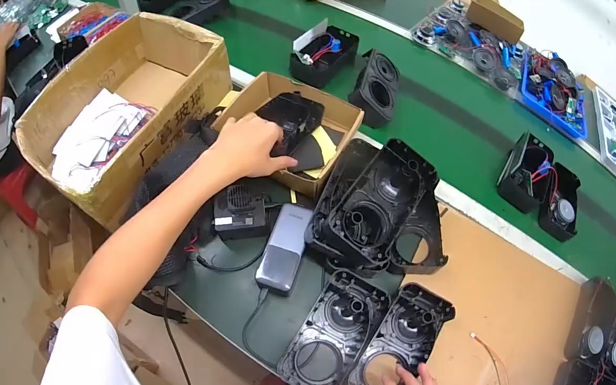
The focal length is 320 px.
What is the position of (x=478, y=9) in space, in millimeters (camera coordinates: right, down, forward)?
(528, -568, 779)

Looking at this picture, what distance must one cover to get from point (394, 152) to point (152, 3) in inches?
36.69

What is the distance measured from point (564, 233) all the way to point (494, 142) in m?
0.260

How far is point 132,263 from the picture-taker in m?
0.290

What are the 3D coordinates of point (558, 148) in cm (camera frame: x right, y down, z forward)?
(65.8, -11.1, 65.5)

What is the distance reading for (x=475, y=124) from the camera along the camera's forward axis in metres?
0.626

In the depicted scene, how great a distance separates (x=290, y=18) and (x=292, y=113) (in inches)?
23.12

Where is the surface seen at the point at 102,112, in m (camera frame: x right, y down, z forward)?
(-0.433, -0.162, 0.561)

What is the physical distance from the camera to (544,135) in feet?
2.209

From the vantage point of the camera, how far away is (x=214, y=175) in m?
0.384

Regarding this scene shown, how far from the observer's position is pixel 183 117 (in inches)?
20.56

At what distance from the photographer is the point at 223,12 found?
79.2cm

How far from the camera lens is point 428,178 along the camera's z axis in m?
0.462

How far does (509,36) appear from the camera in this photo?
0.797 meters

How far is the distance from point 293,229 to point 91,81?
573mm

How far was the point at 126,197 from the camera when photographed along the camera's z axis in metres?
0.471

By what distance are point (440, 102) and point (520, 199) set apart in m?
0.275
